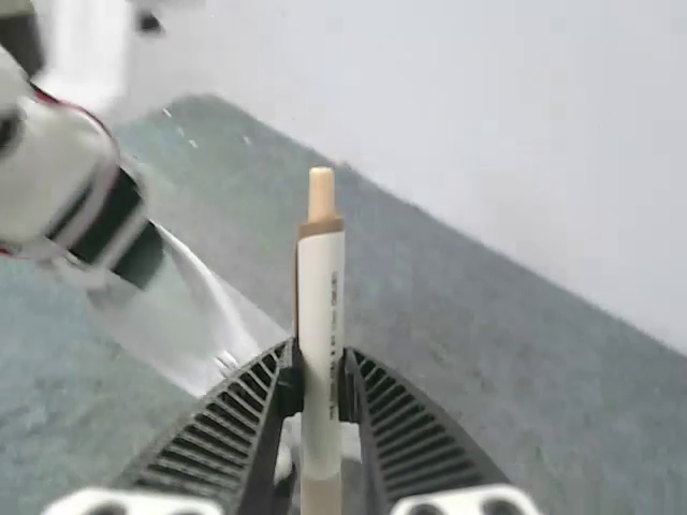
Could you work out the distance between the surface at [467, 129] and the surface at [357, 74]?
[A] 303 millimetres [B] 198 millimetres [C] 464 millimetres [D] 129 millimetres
D
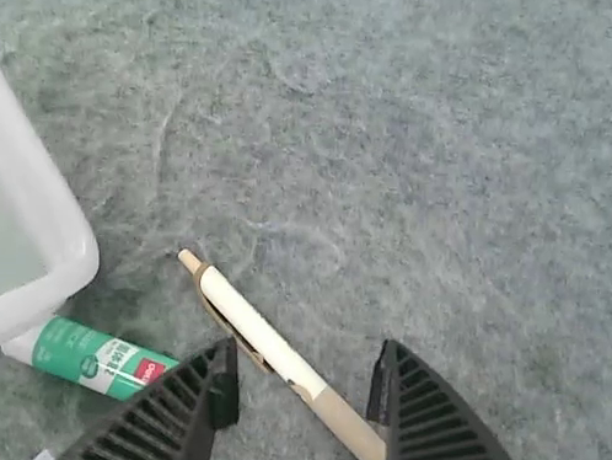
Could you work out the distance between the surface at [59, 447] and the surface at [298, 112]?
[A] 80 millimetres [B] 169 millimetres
B
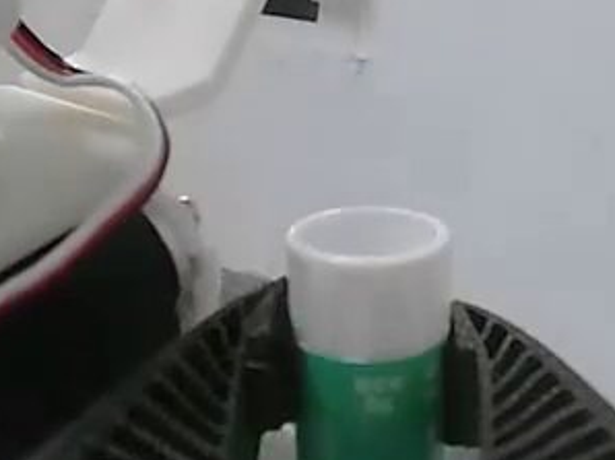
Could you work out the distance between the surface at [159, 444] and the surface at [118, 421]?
5 millimetres
